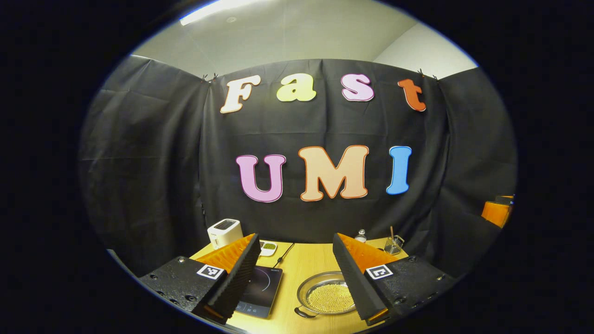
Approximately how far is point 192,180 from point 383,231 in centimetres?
127.2

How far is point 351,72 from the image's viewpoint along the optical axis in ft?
2.165

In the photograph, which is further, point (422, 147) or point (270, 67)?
point (270, 67)

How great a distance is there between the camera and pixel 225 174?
0.832 metres

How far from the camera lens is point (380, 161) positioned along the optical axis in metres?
0.668

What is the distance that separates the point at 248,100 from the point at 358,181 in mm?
811

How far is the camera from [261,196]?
0.792 m

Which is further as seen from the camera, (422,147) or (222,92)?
(222,92)

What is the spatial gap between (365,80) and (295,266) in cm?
117.8

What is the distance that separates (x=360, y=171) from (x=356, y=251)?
0.634 metres

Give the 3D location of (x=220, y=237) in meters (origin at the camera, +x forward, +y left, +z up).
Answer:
(0.589, 0.380, -0.379)

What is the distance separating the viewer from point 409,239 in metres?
0.660

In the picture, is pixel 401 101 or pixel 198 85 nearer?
pixel 401 101

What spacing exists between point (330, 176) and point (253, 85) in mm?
787

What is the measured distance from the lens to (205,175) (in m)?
0.852

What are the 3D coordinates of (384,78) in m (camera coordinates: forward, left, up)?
(0.618, -0.529, 0.630)

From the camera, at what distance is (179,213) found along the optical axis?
704mm

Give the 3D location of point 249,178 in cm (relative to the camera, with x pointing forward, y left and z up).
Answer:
(79.7, 26.4, -5.3)

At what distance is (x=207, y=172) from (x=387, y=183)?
107.7 centimetres

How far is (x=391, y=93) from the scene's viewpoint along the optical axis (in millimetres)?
618

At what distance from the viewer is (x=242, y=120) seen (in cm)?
79.2
